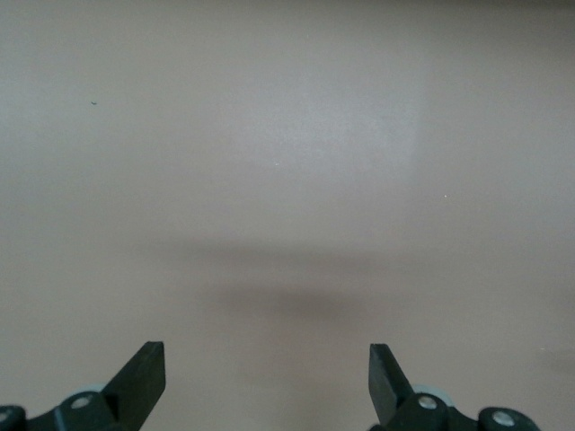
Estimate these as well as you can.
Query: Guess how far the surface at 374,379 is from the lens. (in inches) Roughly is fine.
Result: About 6 in
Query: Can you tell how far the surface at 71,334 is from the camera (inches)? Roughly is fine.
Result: About 24 in
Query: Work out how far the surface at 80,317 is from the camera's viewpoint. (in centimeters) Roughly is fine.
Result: About 60 cm
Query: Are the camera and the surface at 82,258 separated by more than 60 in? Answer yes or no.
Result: No
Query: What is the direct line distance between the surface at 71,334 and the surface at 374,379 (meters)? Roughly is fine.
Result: About 0.64 m
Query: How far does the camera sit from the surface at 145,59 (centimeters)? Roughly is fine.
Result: About 54 cm
